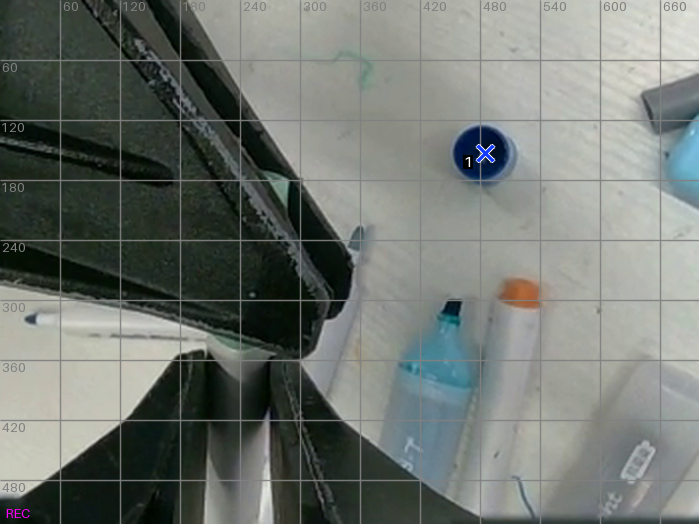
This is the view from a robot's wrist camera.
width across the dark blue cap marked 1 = 1.7 centimeters.
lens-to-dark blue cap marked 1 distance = 21.5 centimeters.
